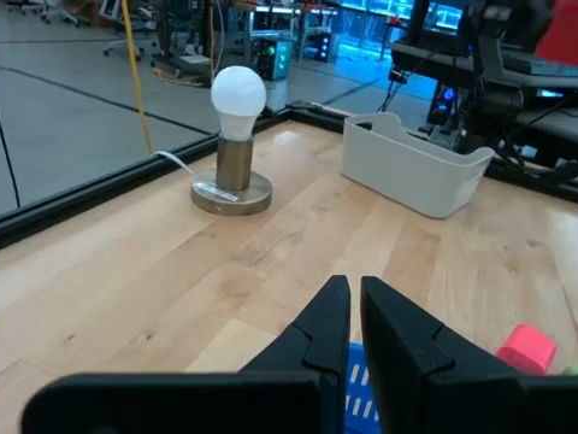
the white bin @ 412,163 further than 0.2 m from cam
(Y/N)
Y

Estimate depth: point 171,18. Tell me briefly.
The camera is separated from point 171,18 by 4.399 m.

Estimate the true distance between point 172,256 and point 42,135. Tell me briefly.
Straight-line distance, point 172,256 to point 42,135: 2.712 m.

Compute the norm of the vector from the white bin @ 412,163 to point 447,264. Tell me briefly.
The estimated distance from point 447,264 to the white bin @ 412,163 is 0.147 m.

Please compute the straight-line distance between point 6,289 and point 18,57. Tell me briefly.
Straight-line distance, point 6,289 to point 18,57: 4.919 m.

